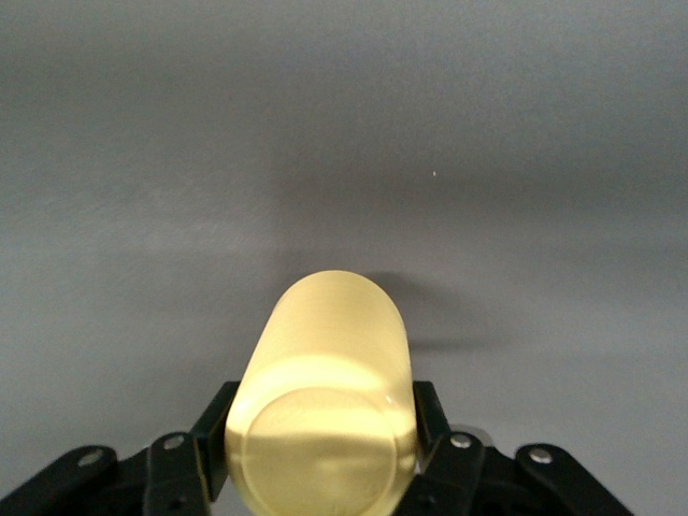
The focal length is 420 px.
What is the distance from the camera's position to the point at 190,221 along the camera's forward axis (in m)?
0.231

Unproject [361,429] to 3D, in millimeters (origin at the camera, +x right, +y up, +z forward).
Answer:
(4, -47, 115)

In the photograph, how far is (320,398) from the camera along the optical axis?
4.51 inches

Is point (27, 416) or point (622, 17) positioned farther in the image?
point (27, 416)

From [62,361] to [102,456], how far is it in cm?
17.0

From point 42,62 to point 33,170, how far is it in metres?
0.058

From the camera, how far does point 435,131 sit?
0.223 m

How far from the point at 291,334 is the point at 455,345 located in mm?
127

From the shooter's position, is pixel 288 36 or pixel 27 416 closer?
pixel 288 36

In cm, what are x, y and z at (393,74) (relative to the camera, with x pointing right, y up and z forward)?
(2.5, 9.8, 22.0)

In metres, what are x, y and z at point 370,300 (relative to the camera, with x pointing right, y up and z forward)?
(0.010, -0.017, 0.174)

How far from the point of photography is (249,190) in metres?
0.228

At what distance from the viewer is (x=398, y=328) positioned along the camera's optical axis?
0.564 ft

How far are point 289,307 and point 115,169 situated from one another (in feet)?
0.461

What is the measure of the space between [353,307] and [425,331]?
0.089 metres

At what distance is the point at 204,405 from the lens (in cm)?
24.2

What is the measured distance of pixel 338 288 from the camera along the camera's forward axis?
17.6 centimetres

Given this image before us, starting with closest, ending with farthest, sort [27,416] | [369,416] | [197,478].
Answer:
[197,478], [369,416], [27,416]

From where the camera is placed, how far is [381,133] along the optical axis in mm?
224

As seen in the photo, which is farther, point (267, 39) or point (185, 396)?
point (185, 396)

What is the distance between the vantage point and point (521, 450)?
10.9cm

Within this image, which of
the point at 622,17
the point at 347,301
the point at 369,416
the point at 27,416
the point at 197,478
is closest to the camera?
the point at 197,478

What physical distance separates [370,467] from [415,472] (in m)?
0.017
